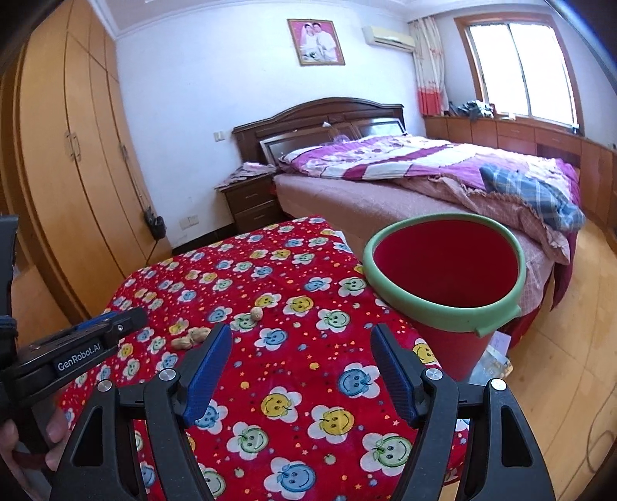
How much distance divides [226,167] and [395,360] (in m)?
2.21

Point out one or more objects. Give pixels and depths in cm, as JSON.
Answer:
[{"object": "single shell", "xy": [257, 313], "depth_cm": 29.0}, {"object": "peanut shells", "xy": [191, 337], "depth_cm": 28.1}]

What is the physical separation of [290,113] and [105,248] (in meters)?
1.95

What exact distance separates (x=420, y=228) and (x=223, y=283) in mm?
362

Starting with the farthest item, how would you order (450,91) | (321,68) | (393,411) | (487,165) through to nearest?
(450,91), (321,68), (487,165), (393,411)

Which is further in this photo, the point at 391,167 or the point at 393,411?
the point at 391,167

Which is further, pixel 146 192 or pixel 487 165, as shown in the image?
pixel 146 192

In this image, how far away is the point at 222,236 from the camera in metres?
2.18

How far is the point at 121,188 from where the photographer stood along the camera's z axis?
1100 mm

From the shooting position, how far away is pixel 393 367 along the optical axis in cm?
8.2

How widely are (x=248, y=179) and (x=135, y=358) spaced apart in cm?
174.7

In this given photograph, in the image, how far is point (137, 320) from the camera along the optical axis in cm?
15.6

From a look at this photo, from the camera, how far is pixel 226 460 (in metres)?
0.14

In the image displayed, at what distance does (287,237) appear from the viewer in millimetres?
497

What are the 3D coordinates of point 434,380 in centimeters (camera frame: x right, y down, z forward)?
(4.6, 4.1, 6.7)

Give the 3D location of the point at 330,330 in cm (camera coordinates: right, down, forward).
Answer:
(2.9, 7.3, 25.1)

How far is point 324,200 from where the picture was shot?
1.20m

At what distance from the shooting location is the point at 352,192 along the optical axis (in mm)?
1048
